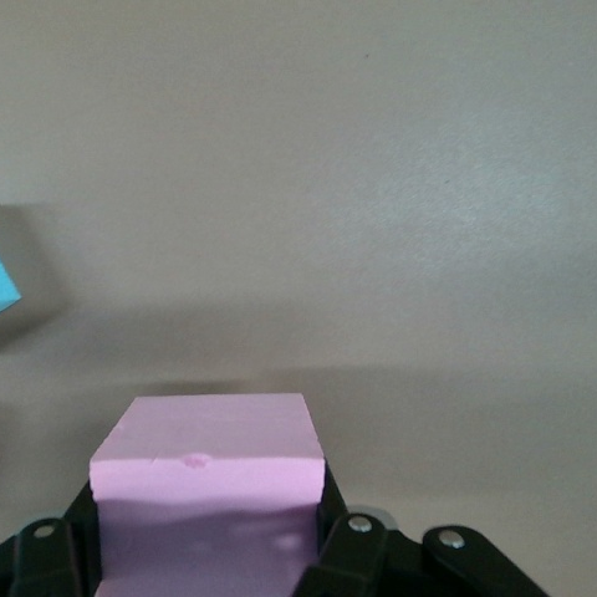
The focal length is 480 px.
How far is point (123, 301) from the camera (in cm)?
25.5
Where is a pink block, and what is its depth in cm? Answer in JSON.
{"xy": [209, 481], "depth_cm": 12.3}
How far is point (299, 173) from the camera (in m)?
0.244
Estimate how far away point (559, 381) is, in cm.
24.0
